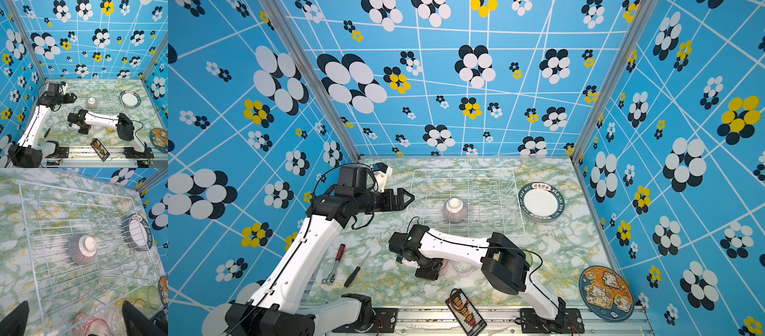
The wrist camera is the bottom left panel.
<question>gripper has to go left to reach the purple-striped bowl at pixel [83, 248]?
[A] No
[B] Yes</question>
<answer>[A] No</answer>
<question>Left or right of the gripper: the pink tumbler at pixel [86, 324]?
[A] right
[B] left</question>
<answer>[A] right</answer>
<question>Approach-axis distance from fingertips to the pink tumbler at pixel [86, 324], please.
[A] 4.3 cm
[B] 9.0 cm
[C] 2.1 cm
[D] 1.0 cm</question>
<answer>[B] 9.0 cm</answer>
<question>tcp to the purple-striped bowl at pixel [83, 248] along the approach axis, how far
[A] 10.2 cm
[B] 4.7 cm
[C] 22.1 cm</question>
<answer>[C] 22.1 cm</answer>
